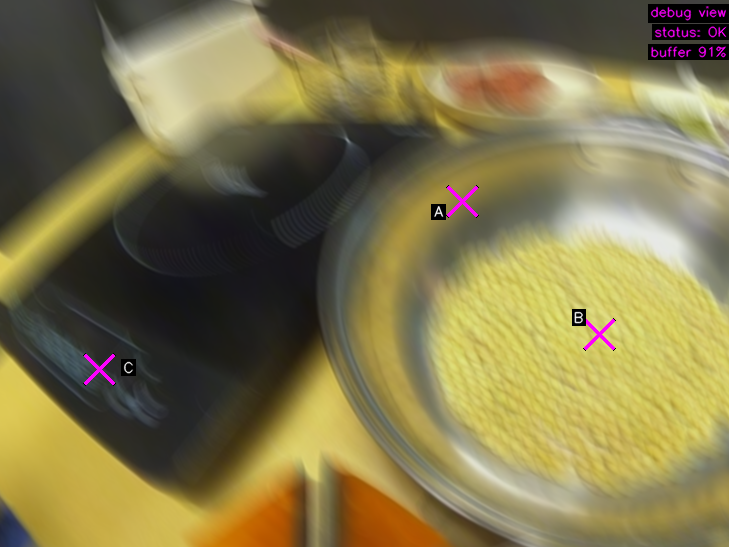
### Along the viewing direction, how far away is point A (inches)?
10.7

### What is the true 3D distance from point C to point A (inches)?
9.5

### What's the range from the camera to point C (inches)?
8.5

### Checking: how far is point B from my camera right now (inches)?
8.7

